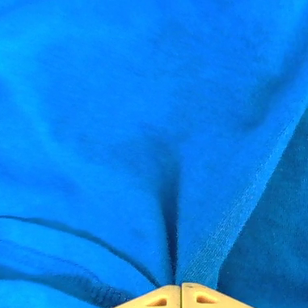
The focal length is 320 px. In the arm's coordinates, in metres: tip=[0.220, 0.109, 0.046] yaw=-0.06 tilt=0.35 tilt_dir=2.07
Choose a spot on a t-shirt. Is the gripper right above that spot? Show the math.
T-shirt: pixel (162, 113)
Where the gripper would land: (187, 283)
Offset right in the image: about -0.010 m
Offset up in the image: about 0.054 m
Image right, in the arm's axes = (cos(yaw), sin(yaw)) = (cos(-0.06), sin(-0.06)) = (0.998, -0.060)
Image up, in the arm's axes = (-sin(yaw), cos(yaw)) = (0.060, 0.998)
Move = offset right * image right + offset up * image up = -0.010 * (0.998, -0.060) + 0.054 * (0.060, 0.998) = (-0.007, 0.054) m
Goal = tip + move = (0.220, 0.109) + (-0.007, 0.054) = (0.213, 0.163) m
Distance to move = sqrt((-0.007)^2 + 0.054^2) = 0.054 m
Lined up (within 0.02 m)? 0.054 >= 0.02, so no
